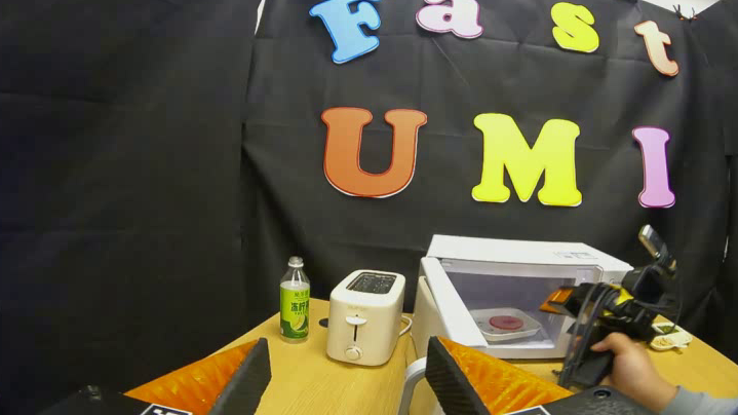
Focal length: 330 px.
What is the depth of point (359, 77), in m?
0.95
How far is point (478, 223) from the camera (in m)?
0.88
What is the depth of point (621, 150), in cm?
75.6
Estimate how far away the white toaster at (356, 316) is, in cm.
56.7
